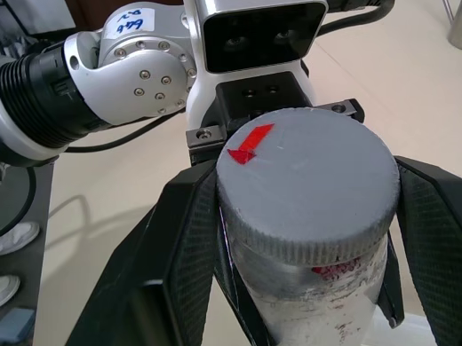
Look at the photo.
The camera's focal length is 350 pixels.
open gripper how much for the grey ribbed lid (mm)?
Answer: 45 millimetres
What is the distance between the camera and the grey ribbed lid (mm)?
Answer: 84 millimetres
